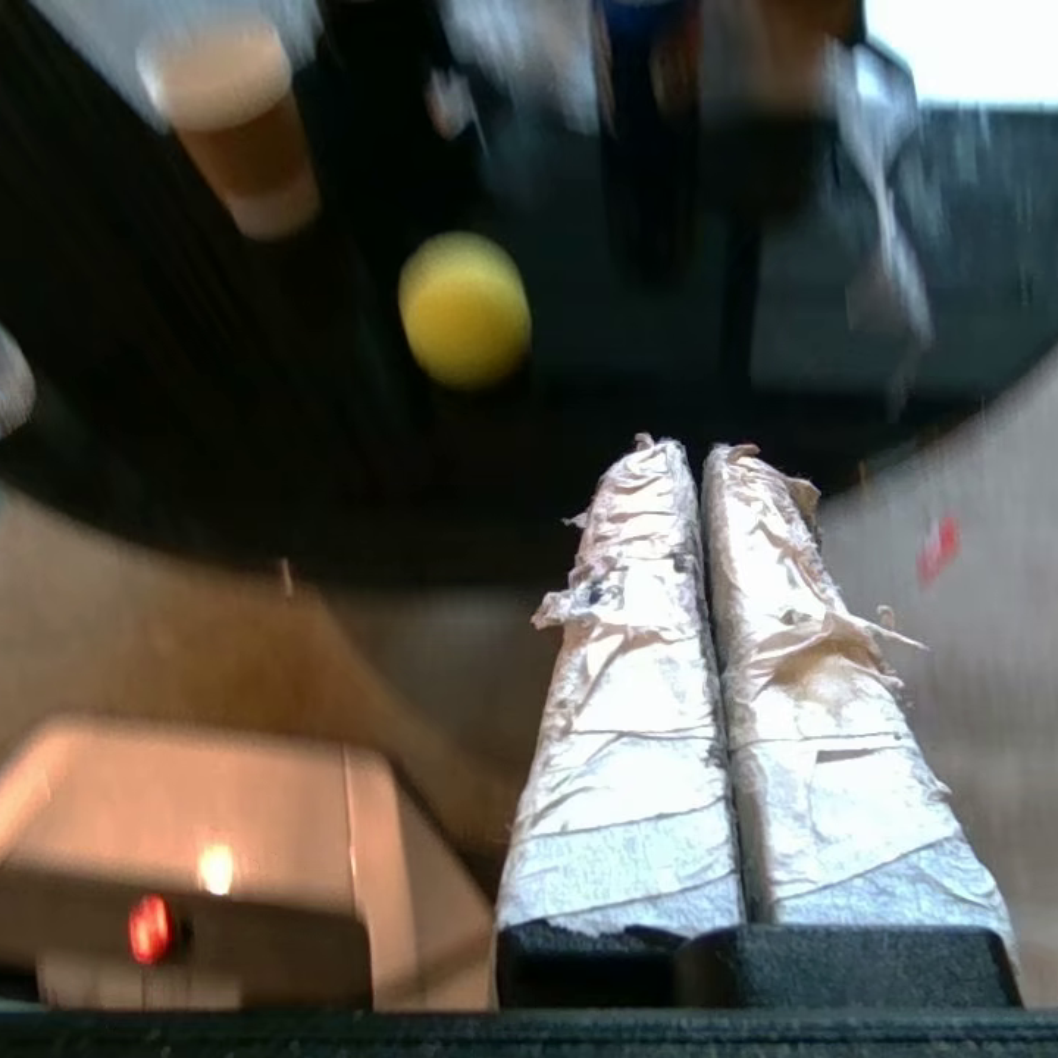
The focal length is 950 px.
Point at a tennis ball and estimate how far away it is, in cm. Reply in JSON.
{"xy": [463, 310], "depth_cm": 48.6}
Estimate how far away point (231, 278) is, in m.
0.584
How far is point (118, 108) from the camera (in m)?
0.671
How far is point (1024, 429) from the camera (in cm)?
100.7
